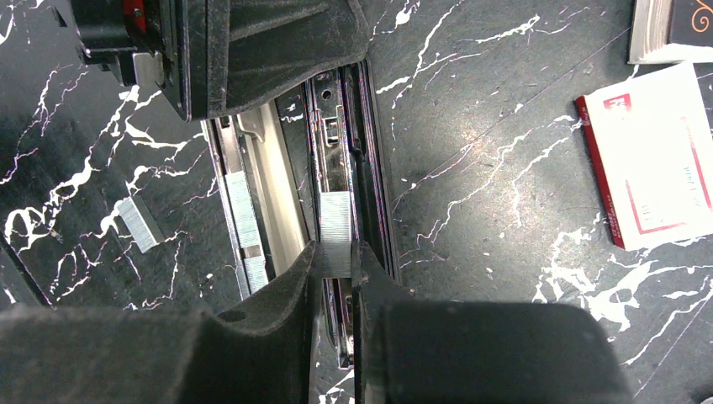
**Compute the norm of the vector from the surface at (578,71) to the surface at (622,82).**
1.8 centimeters

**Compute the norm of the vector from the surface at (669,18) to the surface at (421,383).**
16.7 centimeters

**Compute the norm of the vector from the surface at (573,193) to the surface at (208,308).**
20.2 centimeters

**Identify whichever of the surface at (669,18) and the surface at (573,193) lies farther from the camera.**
the surface at (573,193)

